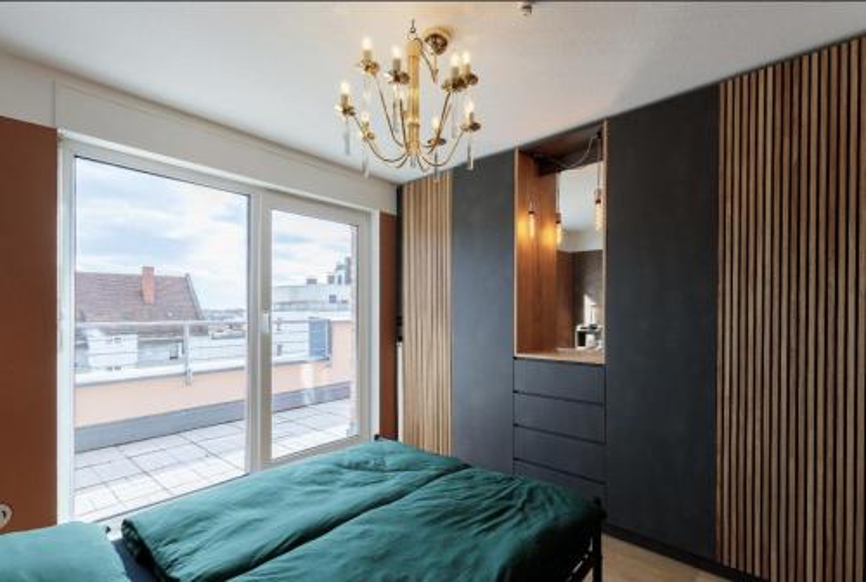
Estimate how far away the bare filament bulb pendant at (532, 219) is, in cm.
309.6
